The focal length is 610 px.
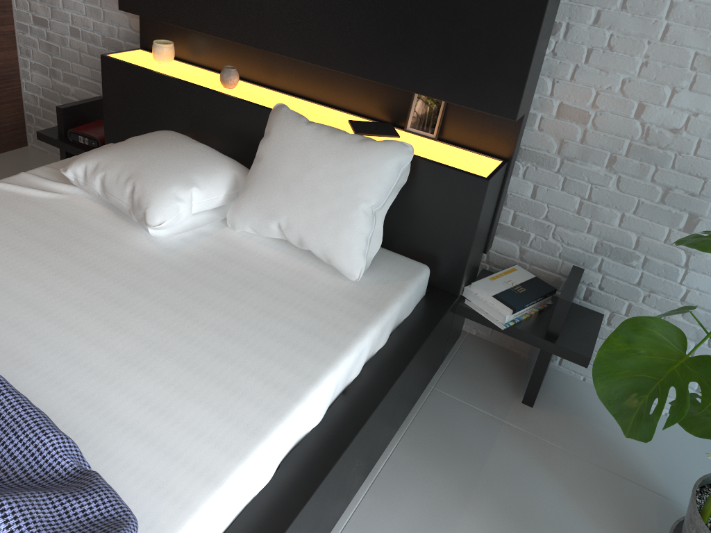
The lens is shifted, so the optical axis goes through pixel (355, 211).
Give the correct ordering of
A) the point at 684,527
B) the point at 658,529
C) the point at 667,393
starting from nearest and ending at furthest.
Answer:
the point at 667,393 → the point at 684,527 → the point at 658,529

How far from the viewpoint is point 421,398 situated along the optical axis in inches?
82.3

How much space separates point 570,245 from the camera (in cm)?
213

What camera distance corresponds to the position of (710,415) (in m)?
1.59

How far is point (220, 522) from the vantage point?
1180 millimetres

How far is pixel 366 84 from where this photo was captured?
7.25 feet

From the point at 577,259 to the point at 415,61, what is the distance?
887 mm

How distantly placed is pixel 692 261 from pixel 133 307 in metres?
1.70

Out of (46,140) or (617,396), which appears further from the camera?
(46,140)

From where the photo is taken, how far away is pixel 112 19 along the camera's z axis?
9.14 ft

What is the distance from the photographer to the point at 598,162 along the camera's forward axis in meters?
1.99

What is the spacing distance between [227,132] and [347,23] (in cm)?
62

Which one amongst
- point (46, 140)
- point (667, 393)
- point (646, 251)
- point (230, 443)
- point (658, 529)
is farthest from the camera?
point (46, 140)

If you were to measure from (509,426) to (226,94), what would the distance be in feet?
5.00

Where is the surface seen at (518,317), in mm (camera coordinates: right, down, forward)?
(540, 351, 2035)

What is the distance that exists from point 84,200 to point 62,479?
1.24 m

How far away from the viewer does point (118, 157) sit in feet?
6.68

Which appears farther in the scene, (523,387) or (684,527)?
(523,387)

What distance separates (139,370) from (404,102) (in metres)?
1.25

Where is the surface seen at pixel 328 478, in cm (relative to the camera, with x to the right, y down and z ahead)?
(-6, 60, 138)

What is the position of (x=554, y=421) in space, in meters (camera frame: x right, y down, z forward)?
(0.68, 0.71, 2.08)

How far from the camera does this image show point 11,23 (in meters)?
3.10

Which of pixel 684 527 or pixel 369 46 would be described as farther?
pixel 369 46
